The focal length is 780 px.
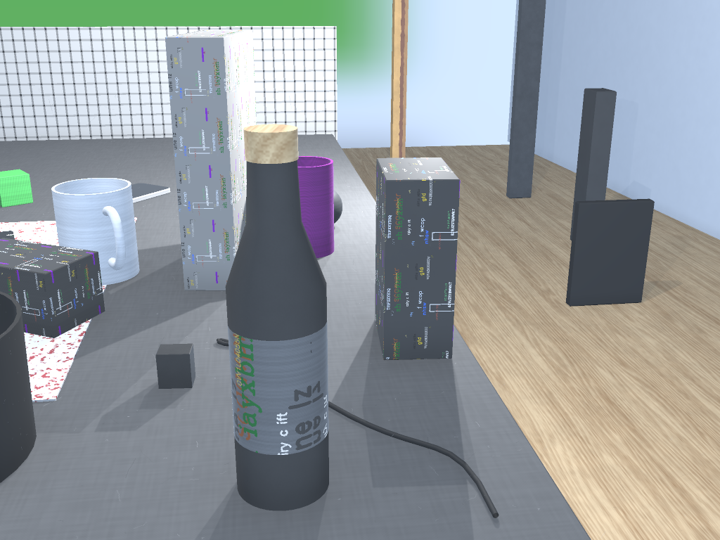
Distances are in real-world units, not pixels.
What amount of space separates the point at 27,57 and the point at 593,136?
2156mm

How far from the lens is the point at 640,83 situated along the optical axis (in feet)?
12.714

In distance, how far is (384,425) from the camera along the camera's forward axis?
57.8 centimetres

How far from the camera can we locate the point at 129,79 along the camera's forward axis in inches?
67.48

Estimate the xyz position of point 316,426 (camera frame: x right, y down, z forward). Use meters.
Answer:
(-0.027, 0.095, 0.474)

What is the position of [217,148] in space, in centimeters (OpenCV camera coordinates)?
(-14.5, -12.4, 79.1)

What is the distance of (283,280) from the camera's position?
43.7cm

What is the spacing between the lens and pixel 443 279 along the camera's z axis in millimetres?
660

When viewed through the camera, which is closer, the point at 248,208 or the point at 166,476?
the point at 248,208

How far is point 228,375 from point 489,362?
1.642 metres

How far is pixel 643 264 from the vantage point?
2.601 m

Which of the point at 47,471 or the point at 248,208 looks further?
the point at 47,471

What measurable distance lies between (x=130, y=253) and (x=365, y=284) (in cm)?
26.4

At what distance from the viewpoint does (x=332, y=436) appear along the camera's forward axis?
563 mm

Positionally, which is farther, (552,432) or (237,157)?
(552,432)

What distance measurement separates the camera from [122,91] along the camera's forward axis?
5.642 feet

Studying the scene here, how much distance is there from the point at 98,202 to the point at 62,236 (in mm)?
60

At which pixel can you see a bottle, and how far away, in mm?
(278, 335), 442 mm
